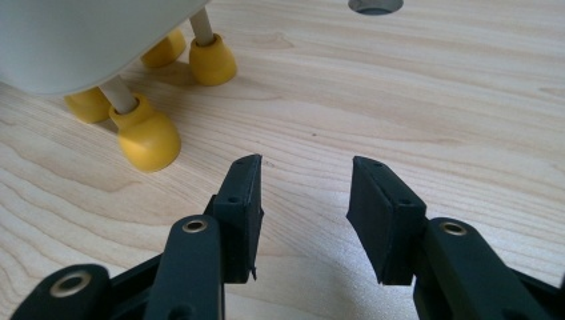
The surface at column 388, row 78 lies at roughly 20 cm from the camera.
Looking through the camera, the surface at column 320, row 266 is about 13 cm away.
The segment joining the surface at column 287, row 191 and the surface at column 68, row 88 has a length of 11 cm.
In this image, the depth of the surface at column 104, row 99 is roughly 21 cm.
Looking through the camera, the surface at column 139, row 188 is about 17 cm away.
